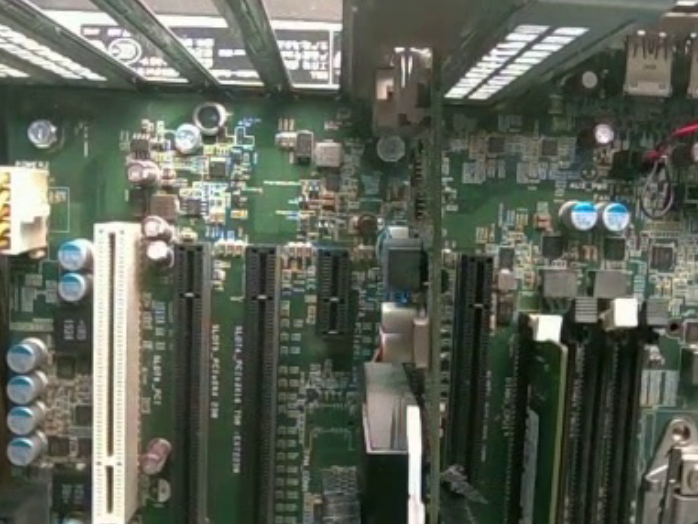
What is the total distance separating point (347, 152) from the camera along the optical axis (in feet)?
0.691

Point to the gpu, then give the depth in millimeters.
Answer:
[391,453], 124 millimeters

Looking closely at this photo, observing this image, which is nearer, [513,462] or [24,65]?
[24,65]

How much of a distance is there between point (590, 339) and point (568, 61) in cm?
9.6

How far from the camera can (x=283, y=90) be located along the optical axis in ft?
0.672

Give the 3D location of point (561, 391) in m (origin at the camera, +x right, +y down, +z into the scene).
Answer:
(0.058, 0.035, 0.196)

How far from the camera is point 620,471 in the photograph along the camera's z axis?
0.217m

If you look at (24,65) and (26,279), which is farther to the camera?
(26,279)

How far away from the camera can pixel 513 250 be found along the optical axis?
0.700ft

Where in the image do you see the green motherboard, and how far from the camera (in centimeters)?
(310,187), 21.1 centimeters

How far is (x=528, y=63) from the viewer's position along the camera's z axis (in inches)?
5.73

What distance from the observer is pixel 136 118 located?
209mm

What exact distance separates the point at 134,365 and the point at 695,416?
169 millimetres

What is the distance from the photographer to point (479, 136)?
21.1 cm

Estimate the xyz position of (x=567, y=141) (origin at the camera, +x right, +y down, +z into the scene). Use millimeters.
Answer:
(64, -35, 211)

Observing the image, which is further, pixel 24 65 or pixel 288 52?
pixel 288 52

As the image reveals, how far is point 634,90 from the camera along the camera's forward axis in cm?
19.5

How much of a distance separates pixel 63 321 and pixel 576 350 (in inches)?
5.92

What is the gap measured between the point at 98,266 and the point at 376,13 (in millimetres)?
122
